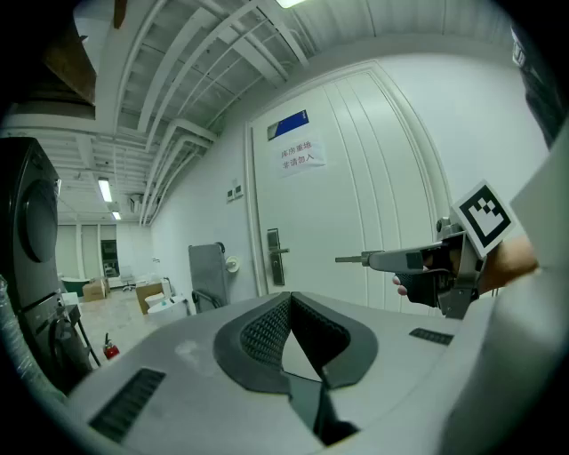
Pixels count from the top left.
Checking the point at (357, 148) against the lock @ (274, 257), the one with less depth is the point at (357, 148).
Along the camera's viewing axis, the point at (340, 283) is 59.3cm out.
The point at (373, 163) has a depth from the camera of 51.9cm.
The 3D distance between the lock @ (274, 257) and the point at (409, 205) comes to 71.9cm.
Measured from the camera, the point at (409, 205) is 45.0cm away.
